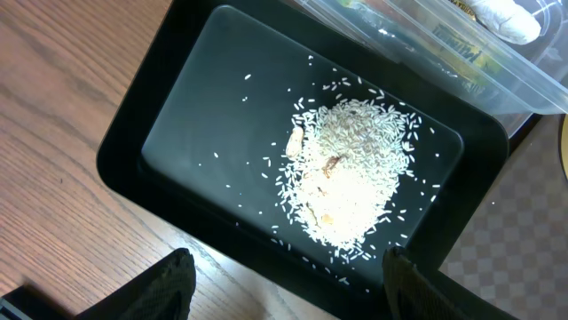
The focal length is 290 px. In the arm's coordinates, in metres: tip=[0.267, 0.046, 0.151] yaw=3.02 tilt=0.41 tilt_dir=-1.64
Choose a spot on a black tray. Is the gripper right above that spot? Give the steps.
Black tray: at (161, 167)
Spot straight below the gripper: (289, 191)
Gap right in the image ≈ -0.116 m
Gap up in the image ≈ 0.020 m
Image right, in the arm's axes = (cos(yaw), sin(yaw)) = (cos(3.02), sin(3.02)) = (-0.993, 0.121)
Image up, in the arm's axes = (-sin(yaw), cos(yaw)) = (-0.121, -0.993)
Move = gap right × image right + gap up × image up = -0.116 × (-0.993, 0.121) + 0.020 × (-0.121, -0.993) = (0.113, -0.034) m
New position = tip + move = (0.267, 0.046) + (0.113, -0.034) = (0.380, 0.012) m
Length of the move = √(0.113² + (-0.034)²) = 0.118 m
Lined up (within 0.02 m)? 0.118 ≥ 0.02, so no
